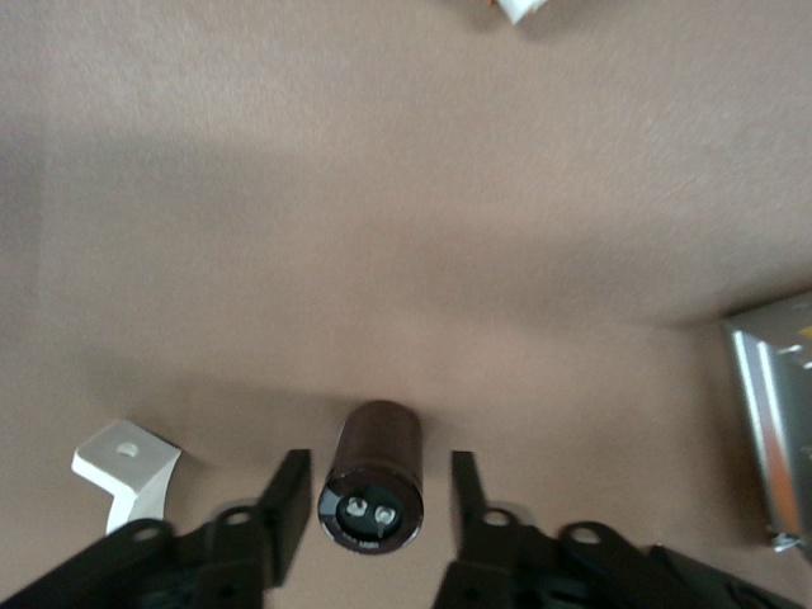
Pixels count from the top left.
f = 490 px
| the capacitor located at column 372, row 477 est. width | 2.8 centimetres |
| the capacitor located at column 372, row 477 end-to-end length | 4.9 centimetres |
